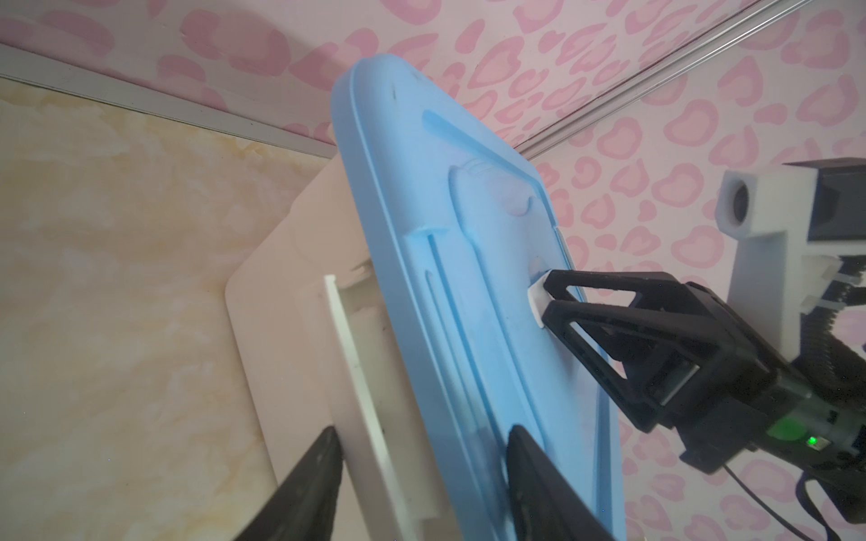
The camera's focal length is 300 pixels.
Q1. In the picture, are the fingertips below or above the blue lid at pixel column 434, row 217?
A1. The fingertips appear below the blue lid at pixel column 434, row 217 in the picture.

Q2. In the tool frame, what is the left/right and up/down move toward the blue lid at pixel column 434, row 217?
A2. Go 0.6 cm right and 5.7 cm up.

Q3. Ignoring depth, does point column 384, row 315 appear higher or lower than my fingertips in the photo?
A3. In the photo, point column 384, row 315 appears higher than the fingertips.

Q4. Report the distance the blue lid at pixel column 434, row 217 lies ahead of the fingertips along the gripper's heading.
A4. 3.6 cm ahead.

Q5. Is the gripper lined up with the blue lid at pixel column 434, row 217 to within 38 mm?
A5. no

